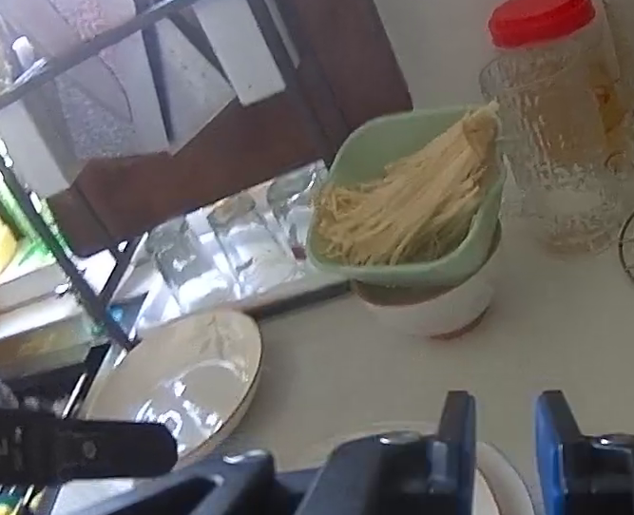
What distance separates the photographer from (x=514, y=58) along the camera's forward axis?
0.538 metres

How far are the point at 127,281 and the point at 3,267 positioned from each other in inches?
11.61

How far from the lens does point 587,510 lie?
86 mm

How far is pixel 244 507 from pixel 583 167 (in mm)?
464

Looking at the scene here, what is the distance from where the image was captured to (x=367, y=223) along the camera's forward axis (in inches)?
19.11

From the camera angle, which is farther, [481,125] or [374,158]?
[374,158]

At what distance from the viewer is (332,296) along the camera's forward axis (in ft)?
2.072

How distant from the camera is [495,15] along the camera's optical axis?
558 millimetres

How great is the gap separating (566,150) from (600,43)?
106 millimetres

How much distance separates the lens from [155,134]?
1.898 ft

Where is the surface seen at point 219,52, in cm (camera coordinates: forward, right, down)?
(51.9, -8.0, -15.4)

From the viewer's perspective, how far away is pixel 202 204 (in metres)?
0.685

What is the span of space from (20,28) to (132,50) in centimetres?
10.6

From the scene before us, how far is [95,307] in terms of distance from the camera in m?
0.669

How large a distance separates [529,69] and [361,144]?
0.489ft

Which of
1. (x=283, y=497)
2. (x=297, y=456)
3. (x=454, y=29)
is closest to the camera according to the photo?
(x=283, y=497)

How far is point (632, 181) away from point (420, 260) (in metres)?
0.207

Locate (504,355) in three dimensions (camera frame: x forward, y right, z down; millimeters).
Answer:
(478, 131, 70)

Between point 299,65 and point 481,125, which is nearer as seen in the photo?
point 481,125

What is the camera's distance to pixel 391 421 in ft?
1.574

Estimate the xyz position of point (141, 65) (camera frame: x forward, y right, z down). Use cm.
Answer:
(53.7, -14.6, -15.0)

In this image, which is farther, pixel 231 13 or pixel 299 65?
pixel 299 65

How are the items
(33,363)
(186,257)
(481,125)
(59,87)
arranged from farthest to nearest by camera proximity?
(33,363), (186,257), (59,87), (481,125)
